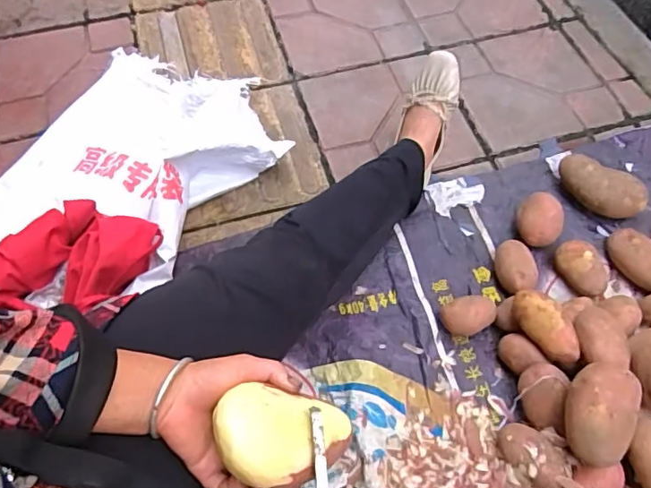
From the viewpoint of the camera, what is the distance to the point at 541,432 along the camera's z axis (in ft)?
2.361

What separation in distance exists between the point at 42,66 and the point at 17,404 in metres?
0.951

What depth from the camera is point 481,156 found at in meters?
1.008

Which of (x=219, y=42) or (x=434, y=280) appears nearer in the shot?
(x=434, y=280)

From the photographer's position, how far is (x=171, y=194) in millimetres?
820

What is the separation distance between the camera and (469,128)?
41.13 inches

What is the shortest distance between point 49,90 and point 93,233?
0.464m

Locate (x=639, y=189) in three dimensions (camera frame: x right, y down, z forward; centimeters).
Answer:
(51.7, -9.0, 88.1)

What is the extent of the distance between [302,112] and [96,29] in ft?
1.678

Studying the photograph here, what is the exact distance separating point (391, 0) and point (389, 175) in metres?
0.621

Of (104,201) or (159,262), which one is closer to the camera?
(159,262)

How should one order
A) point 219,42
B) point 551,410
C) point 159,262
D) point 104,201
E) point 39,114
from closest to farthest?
point 551,410 → point 159,262 → point 104,201 → point 39,114 → point 219,42

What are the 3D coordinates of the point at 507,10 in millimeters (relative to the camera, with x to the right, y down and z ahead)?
(407, -523, 1193)

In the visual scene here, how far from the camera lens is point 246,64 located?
112.6 centimetres

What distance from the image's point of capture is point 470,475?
0.715m

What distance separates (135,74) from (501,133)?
2.329ft

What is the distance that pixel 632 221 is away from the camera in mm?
921

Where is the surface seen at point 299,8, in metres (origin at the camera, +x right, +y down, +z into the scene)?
(-0.059, -0.533, 1.201)

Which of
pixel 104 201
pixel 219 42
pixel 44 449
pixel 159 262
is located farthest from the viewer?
pixel 219 42

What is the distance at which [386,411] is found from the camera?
75.8cm

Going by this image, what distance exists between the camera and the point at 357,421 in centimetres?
73.7

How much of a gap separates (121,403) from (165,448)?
0.066 meters

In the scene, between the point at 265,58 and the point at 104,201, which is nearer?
the point at 104,201
